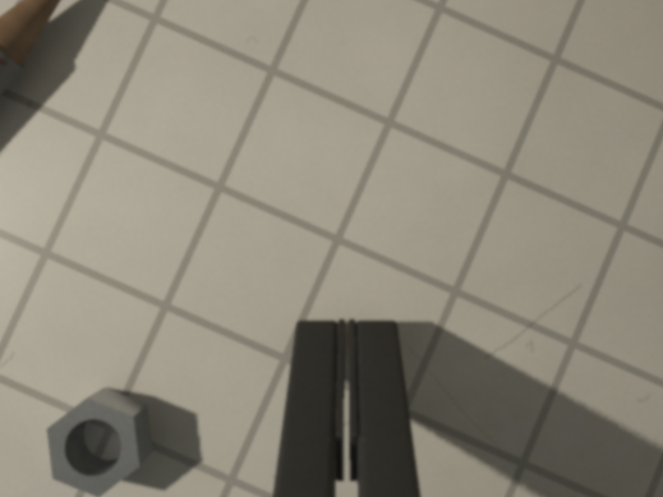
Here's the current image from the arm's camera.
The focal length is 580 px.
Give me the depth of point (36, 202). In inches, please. 5.6 inches
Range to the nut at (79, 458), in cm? 13.6 centimetres
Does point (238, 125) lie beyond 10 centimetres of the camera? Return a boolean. true
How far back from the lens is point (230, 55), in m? 0.142 metres
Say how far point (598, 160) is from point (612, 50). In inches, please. 1.1 inches
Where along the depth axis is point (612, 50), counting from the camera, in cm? 14.2 centimetres
